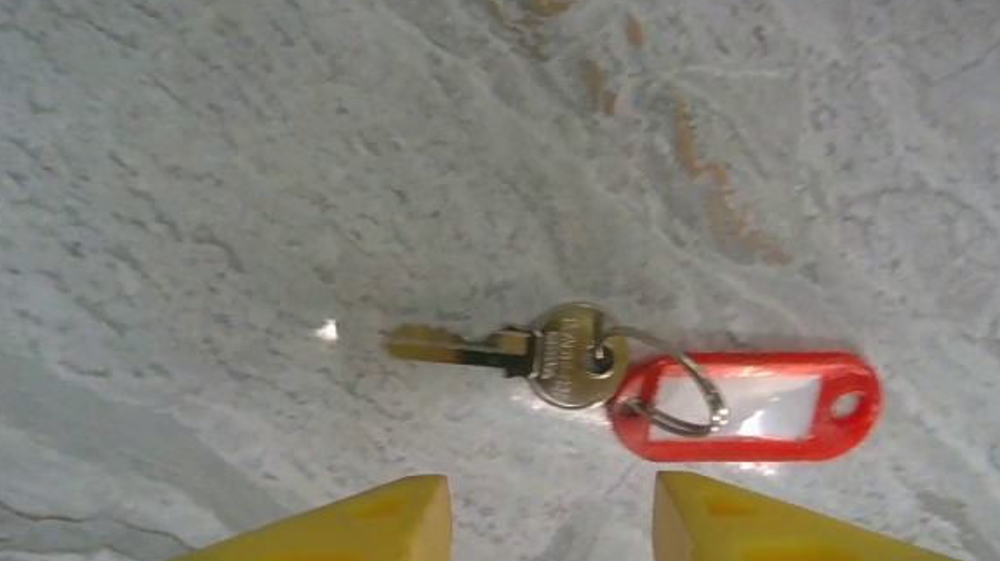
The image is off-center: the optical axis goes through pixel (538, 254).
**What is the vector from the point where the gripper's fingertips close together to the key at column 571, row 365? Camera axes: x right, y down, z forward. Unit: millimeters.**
(4, -17, 20)

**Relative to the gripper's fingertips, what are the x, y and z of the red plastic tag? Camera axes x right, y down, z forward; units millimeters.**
(53, -6, 29)

